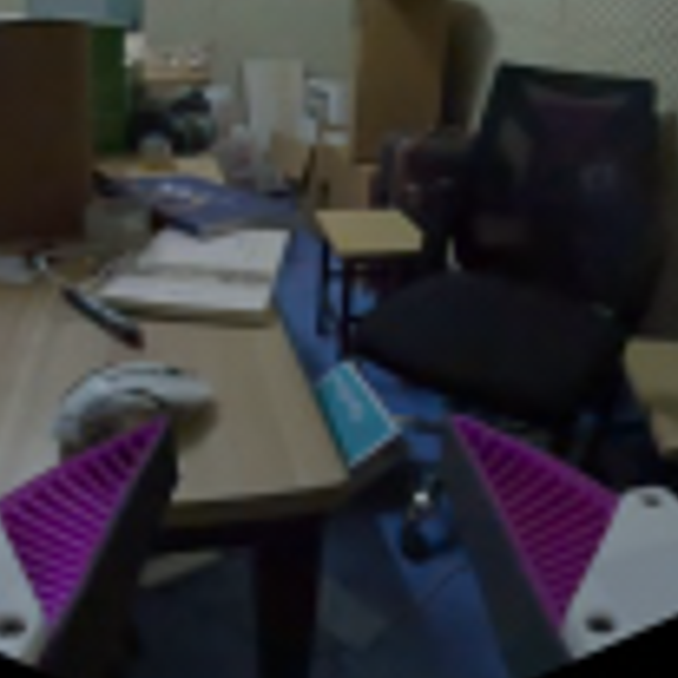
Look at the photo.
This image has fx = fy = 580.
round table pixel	can't see any round table
the office chair at [529, 246] vs the surface at [141, 622] farther	the office chair at [529, 246]
line length the surface at [9, 602] to the surface at [398, 23]	2.34 metres
